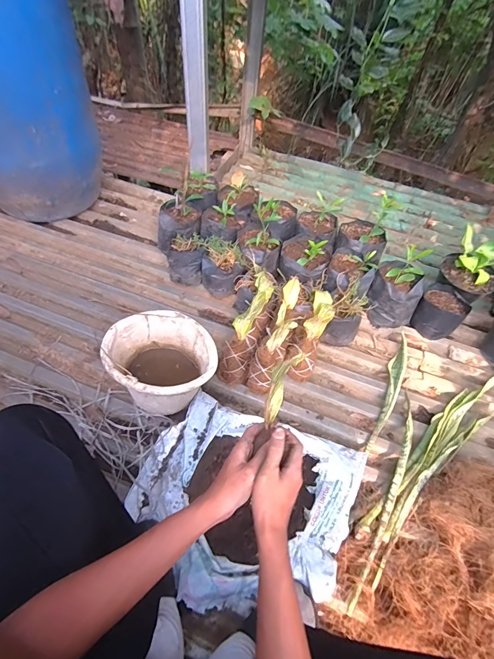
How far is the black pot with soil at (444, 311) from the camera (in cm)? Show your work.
Opposite edges: (456, 292), (419, 334)
Physical span ≈ 17.2 cm
Span in pixels = √((456 − 419)² + (334 − 292)²) = 56 px
Focal length ≈ 340 px
Distance = focal length × physical span / span in pixels = 340 × 17.2 / 56 = 104.4 cm
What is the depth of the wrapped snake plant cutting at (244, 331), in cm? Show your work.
Opposite edges: (269, 273), (226, 383)
Physical span ≈ 31.9 cm
Span in pixels = √((269 − 226)² + (383 − 273)²) = 118 px
Distance = focal length × physical span / span in pixels = 340 × 31.9 / 118 = 91.9 cm
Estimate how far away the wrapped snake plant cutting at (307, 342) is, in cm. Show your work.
Opposite edges: (327, 292), (292, 379)
Physical span ≈ 25.0 cm
Span in pixels = √((327 − 292)² + (379 − 292)²) = 94 px
Distance = focal length × physical span / span in pixels = 340 × 25.0 / 94 = 90.4 cm
